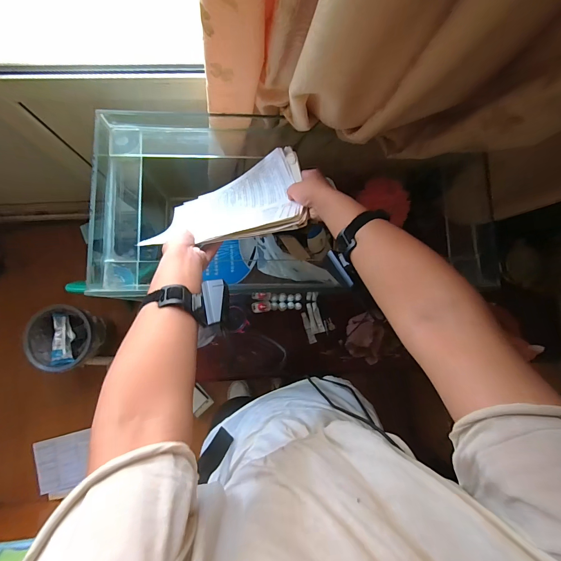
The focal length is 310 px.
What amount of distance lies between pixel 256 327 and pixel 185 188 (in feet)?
1.609

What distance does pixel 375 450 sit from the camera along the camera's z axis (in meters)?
0.316

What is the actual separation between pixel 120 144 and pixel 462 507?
0.719 m

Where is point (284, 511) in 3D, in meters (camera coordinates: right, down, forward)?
(0.004, 0.226, 0.299)

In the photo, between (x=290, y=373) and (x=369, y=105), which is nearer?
(x=369, y=105)

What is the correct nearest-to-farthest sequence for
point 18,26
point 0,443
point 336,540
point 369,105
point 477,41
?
point 336,540 → point 477,41 → point 369,105 → point 18,26 → point 0,443

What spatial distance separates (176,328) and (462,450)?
291 millimetres

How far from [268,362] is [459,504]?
30.30 inches

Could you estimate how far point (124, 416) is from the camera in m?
0.263

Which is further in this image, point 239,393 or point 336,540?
point 239,393

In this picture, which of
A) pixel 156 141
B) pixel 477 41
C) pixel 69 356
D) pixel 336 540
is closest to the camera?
pixel 336 540

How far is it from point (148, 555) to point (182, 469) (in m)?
0.062

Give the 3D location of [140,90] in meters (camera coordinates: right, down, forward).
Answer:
(-0.347, -0.473, 0.763)

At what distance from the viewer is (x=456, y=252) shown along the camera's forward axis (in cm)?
67.1

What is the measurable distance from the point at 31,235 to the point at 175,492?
156.4 centimetres

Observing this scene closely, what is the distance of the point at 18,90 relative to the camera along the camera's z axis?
63.8cm

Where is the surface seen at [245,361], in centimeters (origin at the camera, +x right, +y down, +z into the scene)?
(-10.9, 25.1, 95.4)

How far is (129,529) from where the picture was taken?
19.6cm

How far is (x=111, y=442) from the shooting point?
250 mm

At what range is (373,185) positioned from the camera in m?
0.771

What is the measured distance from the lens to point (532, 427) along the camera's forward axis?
0.202 metres

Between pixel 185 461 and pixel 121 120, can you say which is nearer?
pixel 185 461

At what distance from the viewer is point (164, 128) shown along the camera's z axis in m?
0.607
